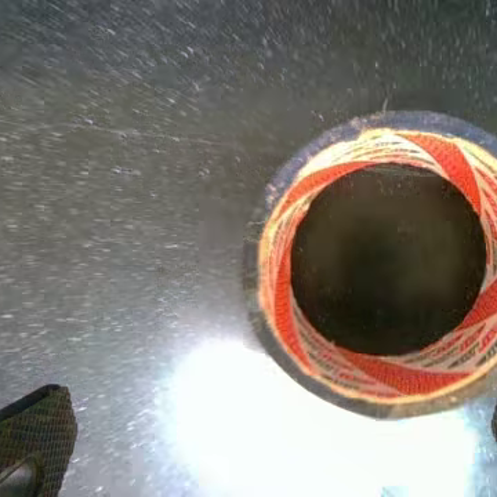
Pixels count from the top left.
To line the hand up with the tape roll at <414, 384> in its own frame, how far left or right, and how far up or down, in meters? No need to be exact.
0.04 m right; 0.03 m down
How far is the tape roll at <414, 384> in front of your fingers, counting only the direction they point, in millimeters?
33 mm
